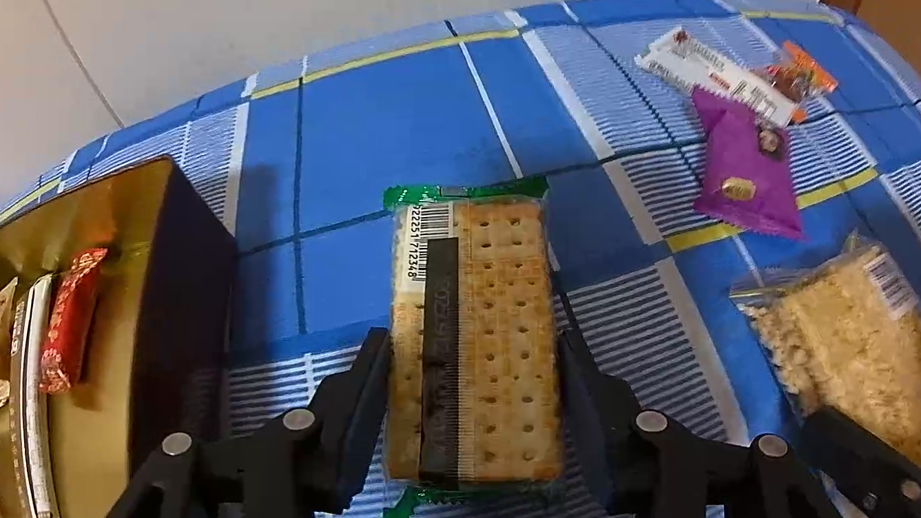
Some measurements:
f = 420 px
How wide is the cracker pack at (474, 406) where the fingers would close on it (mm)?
45 millimeters
